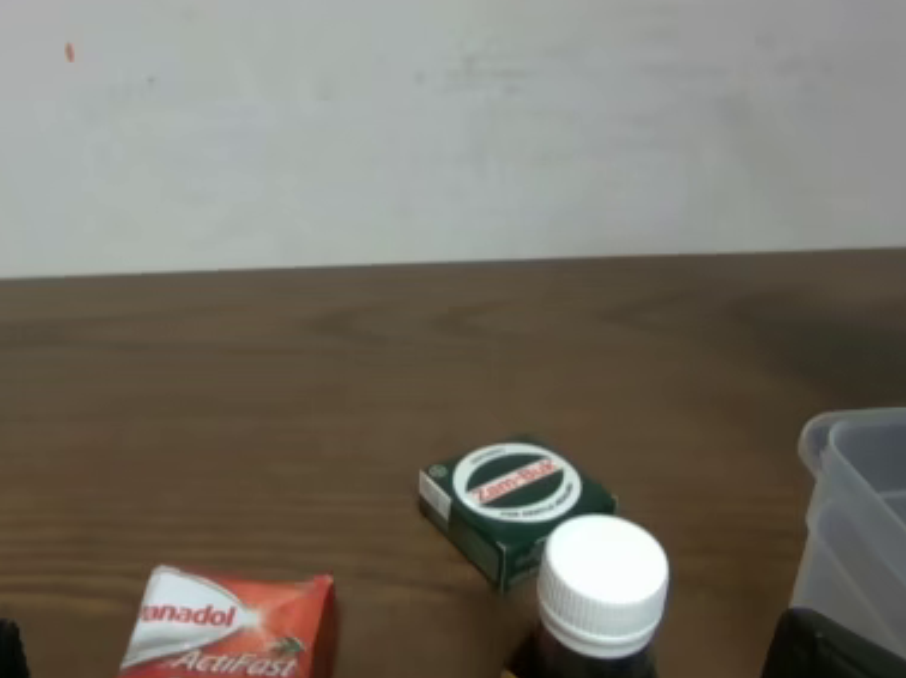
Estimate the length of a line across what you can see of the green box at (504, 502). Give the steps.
Real span ≈ 6.4 cm
Edges: (452, 542), (565, 457)
Apparent span = sqrt((565 - 452)^2 + (542 - 457)^2) = 141 px
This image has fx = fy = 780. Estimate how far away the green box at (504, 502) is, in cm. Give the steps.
Depth = focal length * real span / apparent span = 780 * 6.4 / 141 = 35.4 cm
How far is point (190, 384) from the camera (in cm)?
48.4
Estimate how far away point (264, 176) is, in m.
0.596
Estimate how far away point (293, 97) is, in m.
0.566
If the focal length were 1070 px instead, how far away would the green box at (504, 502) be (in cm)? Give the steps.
Depth = focal length * real span / apparent span = 1070 * 6.4 / 141 = 48.6 cm
